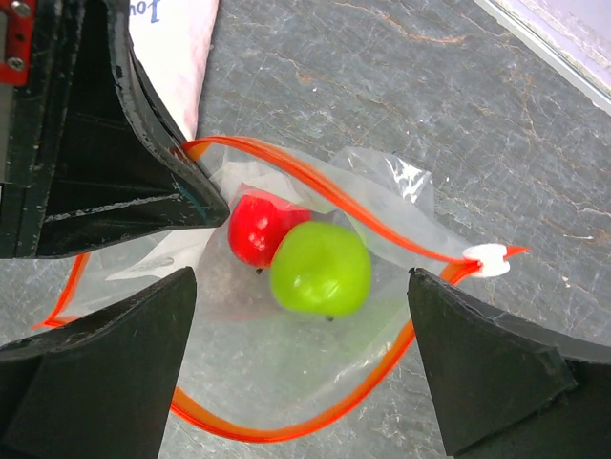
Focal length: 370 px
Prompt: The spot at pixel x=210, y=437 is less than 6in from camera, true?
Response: no

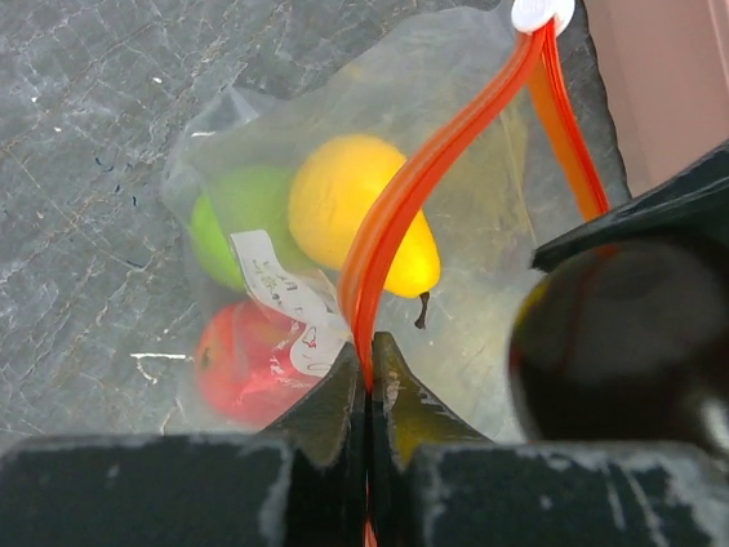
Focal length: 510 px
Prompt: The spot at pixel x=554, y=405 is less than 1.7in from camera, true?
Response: no

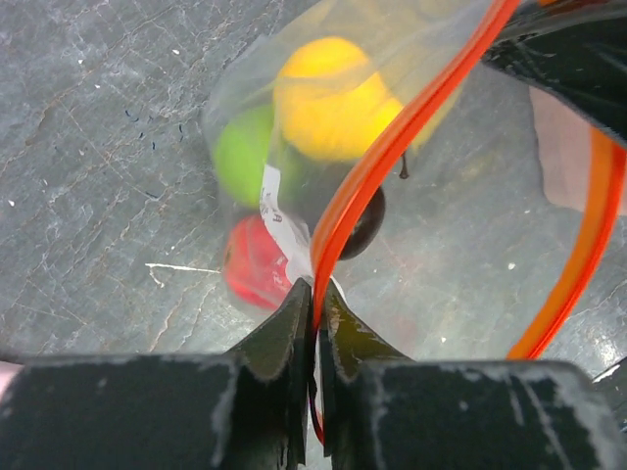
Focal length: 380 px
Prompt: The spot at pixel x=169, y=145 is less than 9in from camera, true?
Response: no

